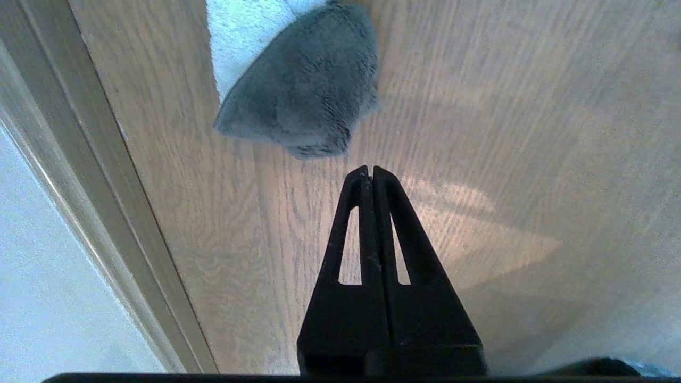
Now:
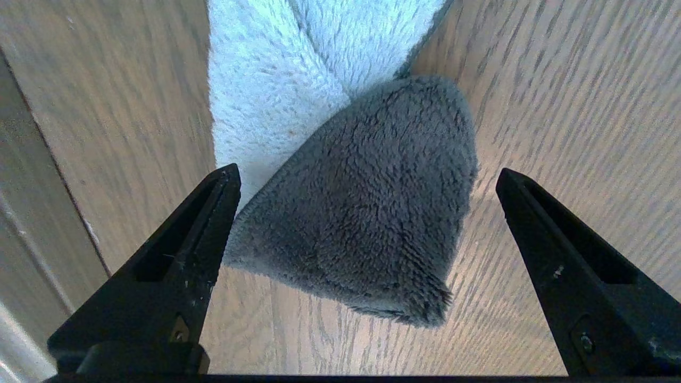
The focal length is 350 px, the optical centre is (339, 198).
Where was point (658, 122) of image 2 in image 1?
[501, 36]
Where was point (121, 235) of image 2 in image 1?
[144, 134]
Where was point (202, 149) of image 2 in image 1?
[202, 63]
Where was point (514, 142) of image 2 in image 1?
[413, 53]
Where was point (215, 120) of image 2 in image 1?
[211, 35]
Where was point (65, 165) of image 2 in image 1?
[104, 76]
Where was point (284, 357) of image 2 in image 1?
[269, 238]
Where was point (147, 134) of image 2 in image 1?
[164, 50]
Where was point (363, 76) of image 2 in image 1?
[304, 3]
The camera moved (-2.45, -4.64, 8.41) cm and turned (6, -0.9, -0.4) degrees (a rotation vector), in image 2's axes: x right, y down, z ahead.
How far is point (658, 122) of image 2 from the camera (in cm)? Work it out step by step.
In image 1: (501, 36)
Lens distortion: small
Corrected for the turn = (501, 36) rotated by (-6, 0.9, 0.4) degrees = (502, 79)
Parallax in x = 502 - 658 = -156 px
Pixels from centre = 502 - 339 = 163 px
Depth = (focal length · move right - pixels from centre · move ahead) / parallax = (350 · (-2.45) - 163 · 8.41) / (-156) = (-857.5 - 1370.83) / (-156) = -2228.33 / (-156) = 14.3 cm
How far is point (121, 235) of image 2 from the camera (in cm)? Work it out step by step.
In image 1: (144, 134)
Lens distortion: small
Corrected for the turn = (144, 134) rotated by (-6, 0.9, 0.4) degrees = (154, 170)
Parallax in y = 170 - 235 = -65 px
Pixels from centre = 170 - 198 = -28 px
Depth = (focal length · move down - pixels from centre · move ahead) / parallax = (350 · (-4.64) - (-28) · 8.41) / (-65) = (-1624 - (-235.48)) / (-65) = -1388.52 / (-65) = 21.4 cm
